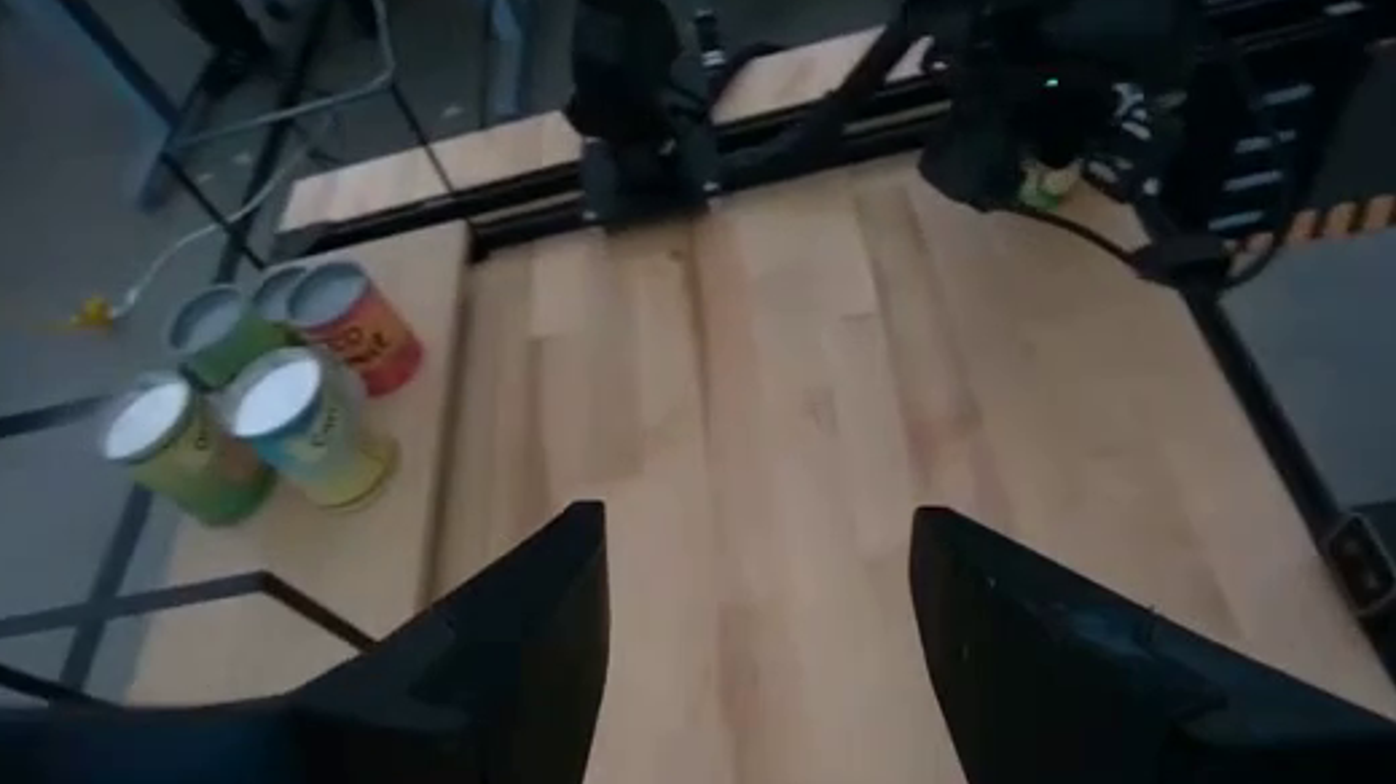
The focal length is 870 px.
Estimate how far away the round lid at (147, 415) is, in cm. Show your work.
Actual size ≈ 6.3 cm
Edge pixels: (107, 456), (181, 382)
Size in pixels = √((181 − 107)² + (456 − 382)²) = 105 px
Depth = focal length × actual size ÷ size in pixels = 870 × 6.3 ÷ 105 = 52.2 cm
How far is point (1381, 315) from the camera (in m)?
1.514
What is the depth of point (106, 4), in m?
3.413
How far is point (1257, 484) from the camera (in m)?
0.507
